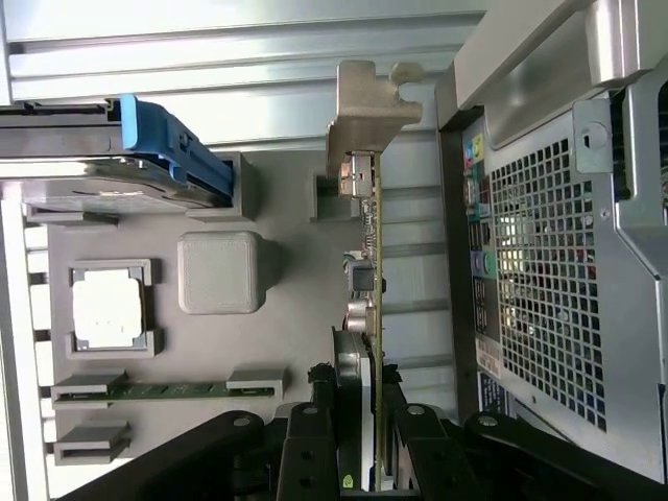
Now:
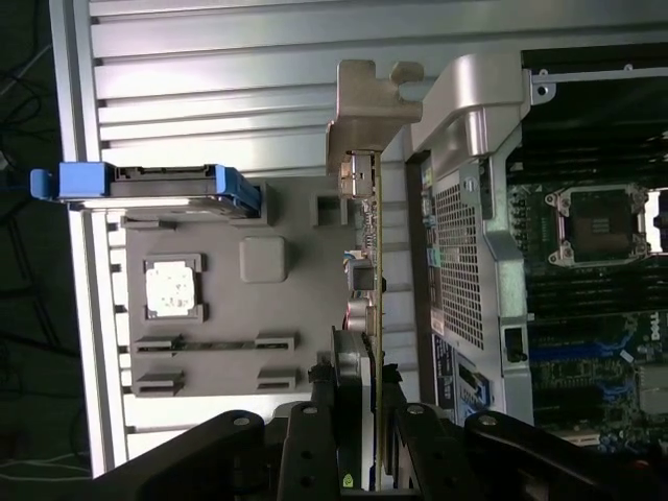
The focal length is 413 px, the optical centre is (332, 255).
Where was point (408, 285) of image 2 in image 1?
[443, 302]
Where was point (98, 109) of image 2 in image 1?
[10, 55]
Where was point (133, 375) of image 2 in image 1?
[57, 429]
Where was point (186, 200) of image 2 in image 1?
[80, 166]
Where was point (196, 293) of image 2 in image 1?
[145, 315]
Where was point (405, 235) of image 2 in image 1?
[439, 232]
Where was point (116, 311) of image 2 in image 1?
[36, 338]
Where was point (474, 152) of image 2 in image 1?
[604, 77]
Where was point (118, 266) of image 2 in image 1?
[42, 276]
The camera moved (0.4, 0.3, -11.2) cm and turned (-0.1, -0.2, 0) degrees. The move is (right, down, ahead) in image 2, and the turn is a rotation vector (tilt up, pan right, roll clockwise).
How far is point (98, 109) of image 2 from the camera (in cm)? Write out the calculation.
In image 1: (10, 55)
Lens distortion: small
With the camera's turn undone = (10, 55) rotated by (0.1, 0.2, 0) degrees = (12, 55)
Disparity in x = 12 - 98 = -86 px
Pixels from centre = 12 - 332 = -320 px
Depth = (focal length × move right - pixels from centre × move ahead) / disparity = (413 × 0.4 - (-320) × (-11.2)) / (-86) = (165.2 - 3584) / (-86) = -3418.8 / (-86) = 39.8 cm
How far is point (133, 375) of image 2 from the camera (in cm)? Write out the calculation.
In image 1: (57, 429)
Lens distortion: small
With the camera's turn undone = (57, 429) rotated by (0.1, 0.2, 0) degrees = (59, 428)
Disparity in x = 59 - 133 = -74 px
Pixels from centre = 59 - 332 = -273 px
Depth = (focal length × move right - pixels from centre × move ahead) / disparity = (413 × 0.4 - (-273) × (-11.2)) / (-74) = (165.2 - 3057.6) / (-74) = -2892.4 / (-74) = 39.1 cm
